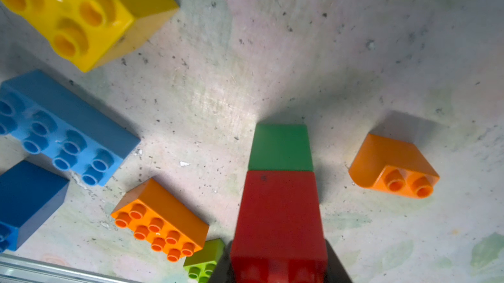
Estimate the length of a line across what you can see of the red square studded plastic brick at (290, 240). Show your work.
Real span ≈ 3.2 cm
Edge pixels: (233, 240), (324, 240)
Span in pixels = 324 - 233 = 91 px
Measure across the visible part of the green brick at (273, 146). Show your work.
Real span ≈ 3.1 cm
Edge pixels: (251, 146), (310, 148)
Span in pixels = √((310 - 251)² + (148 - 146)²) = 59 px
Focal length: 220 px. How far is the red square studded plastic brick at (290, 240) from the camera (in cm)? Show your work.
Depth = focal length × real span / span in pixels = 220 × 3.2 / 91 = 7.7 cm
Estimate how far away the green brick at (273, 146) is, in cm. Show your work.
Depth = focal length × real span / span in pixels = 220 × 3.1 / 59 = 11.6 cm
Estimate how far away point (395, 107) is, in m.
0.128
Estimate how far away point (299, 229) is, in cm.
7.8
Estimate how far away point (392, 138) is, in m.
0.139
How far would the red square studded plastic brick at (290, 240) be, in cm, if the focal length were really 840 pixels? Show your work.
Depth = focal length × real span / span in pixels = 840 × 3.2 / 91 = 29.5 cm
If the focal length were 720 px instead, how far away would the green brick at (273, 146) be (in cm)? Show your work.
Depth = focal length × real span / span in pixels = 720 × 3.1 / 59 = 37.8 cm
